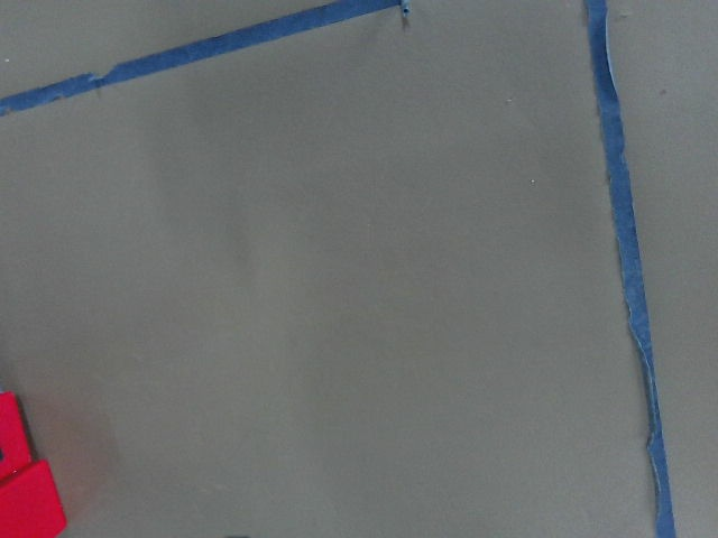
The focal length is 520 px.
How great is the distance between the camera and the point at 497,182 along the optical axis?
0.891ft

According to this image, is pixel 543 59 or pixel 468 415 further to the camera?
pixel 468 415

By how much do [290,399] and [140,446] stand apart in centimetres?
10.8

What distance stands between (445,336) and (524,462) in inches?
3.30

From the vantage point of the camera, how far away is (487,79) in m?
0.265

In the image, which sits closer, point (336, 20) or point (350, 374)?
point (336, 20)

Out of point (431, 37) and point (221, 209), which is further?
point (221, 209)

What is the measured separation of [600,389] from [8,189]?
370 mm

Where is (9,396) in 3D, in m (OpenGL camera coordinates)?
(-0.229, -0.084, -0.337)

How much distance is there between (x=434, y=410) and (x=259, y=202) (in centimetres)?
15.5

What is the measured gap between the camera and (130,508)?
1.123 ft

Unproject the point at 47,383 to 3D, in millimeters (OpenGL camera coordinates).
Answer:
(-205, -77, -339)

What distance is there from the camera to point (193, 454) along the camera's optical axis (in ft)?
1.076

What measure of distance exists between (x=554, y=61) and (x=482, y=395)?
0.180 m

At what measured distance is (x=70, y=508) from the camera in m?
0.351

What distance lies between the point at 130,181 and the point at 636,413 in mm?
313

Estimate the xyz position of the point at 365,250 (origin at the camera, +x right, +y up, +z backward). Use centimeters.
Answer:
(0.3, 0.9, -28.9)

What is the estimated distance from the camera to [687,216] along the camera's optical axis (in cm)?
25.8

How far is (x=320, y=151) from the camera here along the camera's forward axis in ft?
0.937

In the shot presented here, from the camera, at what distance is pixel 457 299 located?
0.285 meters

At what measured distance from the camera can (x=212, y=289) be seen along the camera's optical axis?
0.309 m
